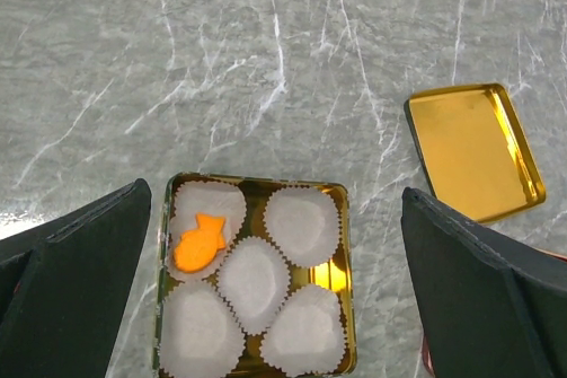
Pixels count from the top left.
Prompt: How far should the end effector advance along its axis to be level with the orange fish-shaped cookie? No need to be exact.
Response: roughly 10 cm

Prompt: Left or right of the gripper: the orange fish-shaped cookie?
Response: left

